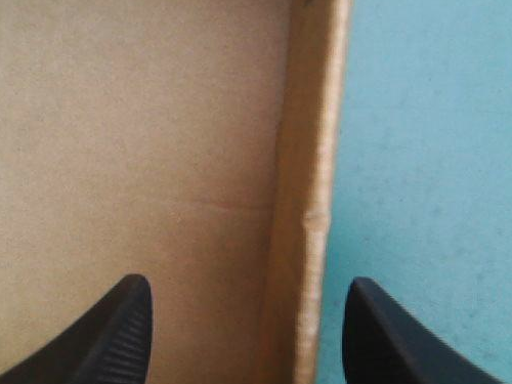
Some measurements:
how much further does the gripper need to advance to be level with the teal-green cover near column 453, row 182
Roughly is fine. 0.07 metres along the approach axis.
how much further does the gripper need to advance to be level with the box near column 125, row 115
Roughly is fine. 0.08 metres along the approach axis.
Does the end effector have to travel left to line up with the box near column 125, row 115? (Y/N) Y
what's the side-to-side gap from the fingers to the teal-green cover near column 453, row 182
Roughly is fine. About 0.08 metres to the right, I think.
